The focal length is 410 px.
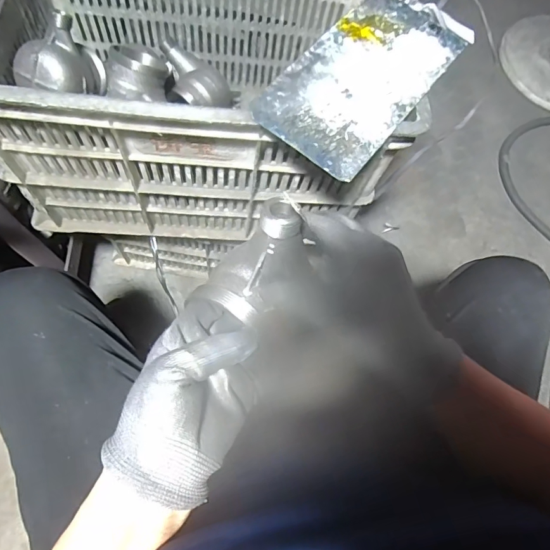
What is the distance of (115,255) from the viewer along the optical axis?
0.826 m

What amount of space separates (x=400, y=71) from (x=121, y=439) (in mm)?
406

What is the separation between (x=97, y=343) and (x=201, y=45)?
483 mm

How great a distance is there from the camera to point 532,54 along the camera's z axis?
3.695 feet

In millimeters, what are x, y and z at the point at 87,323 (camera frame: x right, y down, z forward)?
(-181, 47, 392)

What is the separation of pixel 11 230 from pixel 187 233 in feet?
0.745

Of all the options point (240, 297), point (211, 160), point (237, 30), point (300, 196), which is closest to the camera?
point (240, 297)

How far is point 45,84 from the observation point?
1.512 ft

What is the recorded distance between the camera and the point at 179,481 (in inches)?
9.04

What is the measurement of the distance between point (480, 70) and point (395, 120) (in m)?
0.960

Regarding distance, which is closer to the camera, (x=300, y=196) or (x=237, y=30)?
(x=300, y=196)

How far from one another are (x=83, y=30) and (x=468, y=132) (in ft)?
3.082

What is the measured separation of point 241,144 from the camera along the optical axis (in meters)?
0.416

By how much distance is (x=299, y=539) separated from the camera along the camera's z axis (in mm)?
210

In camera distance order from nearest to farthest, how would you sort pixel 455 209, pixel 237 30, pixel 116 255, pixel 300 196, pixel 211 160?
pixel 211 160 < pixel 300 196 < pixel 237 30 < pixel 116 255 < pixel 455 209

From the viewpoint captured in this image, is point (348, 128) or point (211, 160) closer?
point (348, 128)

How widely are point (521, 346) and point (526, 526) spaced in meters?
0.239

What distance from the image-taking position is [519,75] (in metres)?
1.115

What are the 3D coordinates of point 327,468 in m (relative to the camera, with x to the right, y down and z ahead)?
(0.031, 0.115, 0.240)

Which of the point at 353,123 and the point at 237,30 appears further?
the point at 237,30

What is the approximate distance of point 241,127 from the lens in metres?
0.369

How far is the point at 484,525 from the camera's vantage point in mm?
212

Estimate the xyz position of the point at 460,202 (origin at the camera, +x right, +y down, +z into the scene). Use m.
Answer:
(0.451, -0.176, 0.987)
